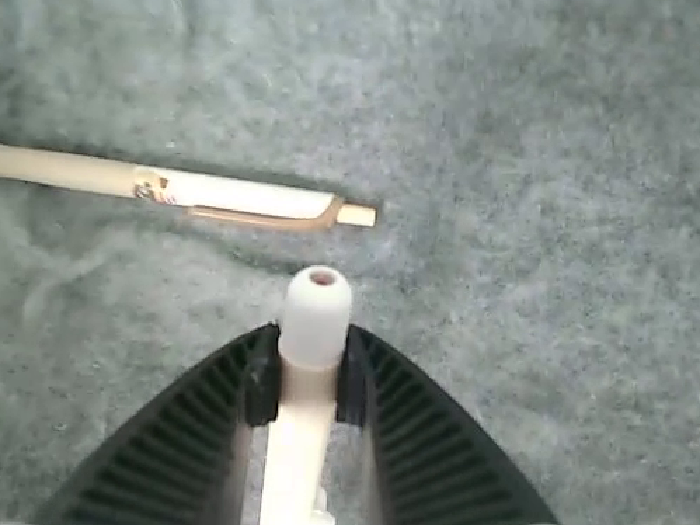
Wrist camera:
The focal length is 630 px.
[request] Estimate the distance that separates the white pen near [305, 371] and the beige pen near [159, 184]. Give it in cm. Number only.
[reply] 10.8
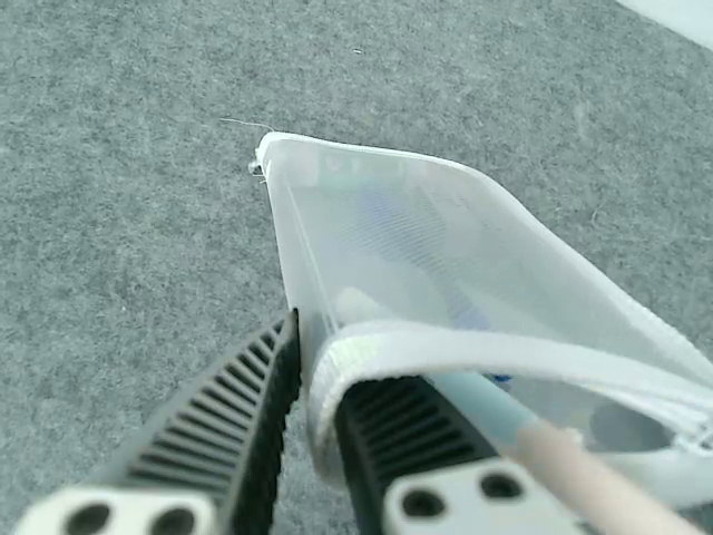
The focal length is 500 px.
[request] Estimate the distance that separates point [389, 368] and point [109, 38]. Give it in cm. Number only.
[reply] 32.4
